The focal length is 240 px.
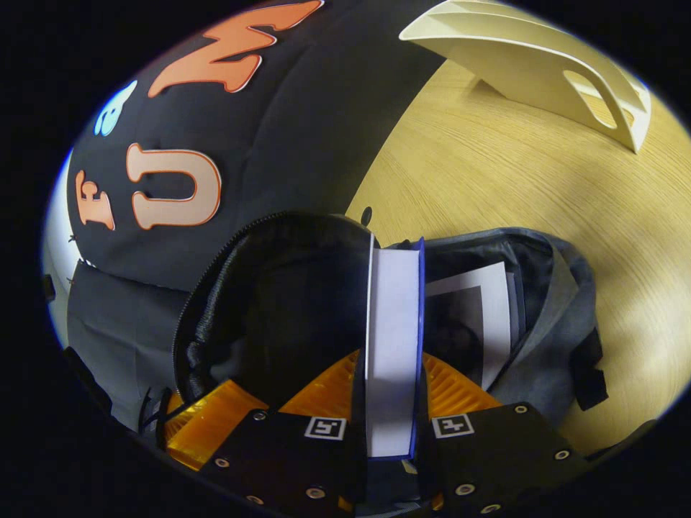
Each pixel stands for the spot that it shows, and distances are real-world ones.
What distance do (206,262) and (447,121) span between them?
2.650 feet

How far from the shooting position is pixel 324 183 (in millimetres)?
593

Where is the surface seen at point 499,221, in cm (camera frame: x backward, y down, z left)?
(-21.0, -4.9, -16.8)

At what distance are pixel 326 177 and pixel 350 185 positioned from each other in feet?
0.254

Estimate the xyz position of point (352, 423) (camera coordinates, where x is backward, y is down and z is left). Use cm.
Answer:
(-6.8, 7.2, 0.1)

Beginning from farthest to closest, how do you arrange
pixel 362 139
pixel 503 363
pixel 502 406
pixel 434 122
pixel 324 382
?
1. pixel 362 139
2. pixel 434 122
3. pixel 503 363
4. pixel 324 382
5. pixel 502 406

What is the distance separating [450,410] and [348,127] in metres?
0.591

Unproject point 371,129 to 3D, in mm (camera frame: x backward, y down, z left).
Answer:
(-488, -364, -50)

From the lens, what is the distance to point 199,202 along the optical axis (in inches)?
20.59

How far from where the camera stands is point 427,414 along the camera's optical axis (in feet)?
0.229

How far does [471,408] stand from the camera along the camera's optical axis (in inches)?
2.60

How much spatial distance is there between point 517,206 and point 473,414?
230mm

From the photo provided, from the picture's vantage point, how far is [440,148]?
321mm

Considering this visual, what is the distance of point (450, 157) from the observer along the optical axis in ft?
0.974

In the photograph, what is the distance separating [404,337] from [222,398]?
0.361 feet

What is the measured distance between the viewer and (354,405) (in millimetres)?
83

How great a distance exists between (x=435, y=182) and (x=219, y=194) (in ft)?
1.712

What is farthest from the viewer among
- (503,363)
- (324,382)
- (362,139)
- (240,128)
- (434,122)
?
(362,139)

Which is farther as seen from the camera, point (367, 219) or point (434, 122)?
point (367, 219)

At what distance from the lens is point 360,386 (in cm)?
10.1

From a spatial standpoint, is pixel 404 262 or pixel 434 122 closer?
pixel 404 262

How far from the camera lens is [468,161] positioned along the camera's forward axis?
0.264 m

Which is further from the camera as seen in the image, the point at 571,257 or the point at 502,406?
the point at 571,257
